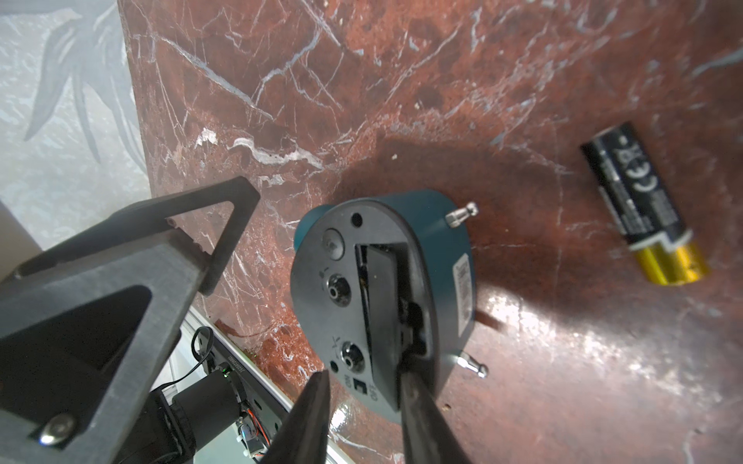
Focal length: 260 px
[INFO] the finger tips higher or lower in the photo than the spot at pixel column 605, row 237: lower
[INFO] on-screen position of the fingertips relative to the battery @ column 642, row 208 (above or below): below
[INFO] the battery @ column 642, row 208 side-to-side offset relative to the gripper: 3.4 inches right
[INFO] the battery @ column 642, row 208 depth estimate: 3.1 inches
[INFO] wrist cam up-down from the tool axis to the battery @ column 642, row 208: 2.3 inches up
